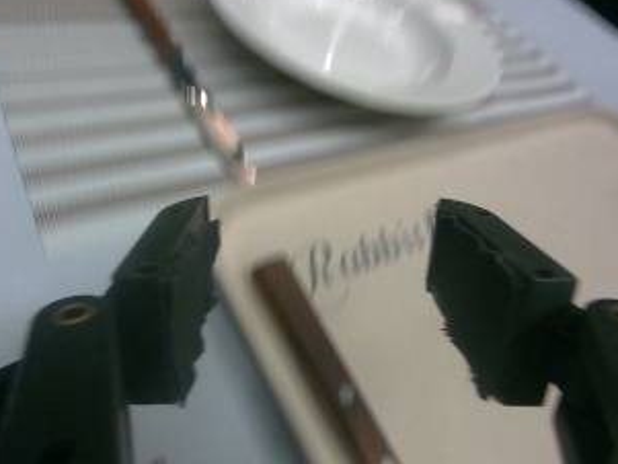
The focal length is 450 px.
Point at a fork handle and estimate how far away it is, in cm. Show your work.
Location: (313, 335)
Edges: (305, 376), (340, 357)
Span in pixels = √((340 - 305)² + (376 - 357)²) = 40 px
Physical span ≈ 1.6 cm
Depth = focal length × physical span / span in pixels = 450 × 1.6 / 40 = 18.0 cm
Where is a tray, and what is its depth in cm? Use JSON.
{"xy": [567, 206], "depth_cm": 28.6}
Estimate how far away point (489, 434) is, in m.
0.177
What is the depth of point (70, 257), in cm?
17.7
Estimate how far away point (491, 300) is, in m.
0.081
